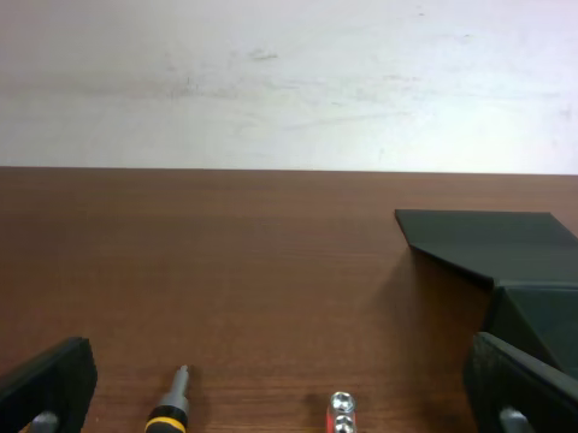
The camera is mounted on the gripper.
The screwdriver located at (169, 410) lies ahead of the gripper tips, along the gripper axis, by 9.3 centimetres.
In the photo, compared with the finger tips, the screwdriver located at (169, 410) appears lower.
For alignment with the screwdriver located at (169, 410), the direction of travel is left.
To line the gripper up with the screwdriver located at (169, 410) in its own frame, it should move 6.9 centimetres to the left and 14.2 centimetres down.
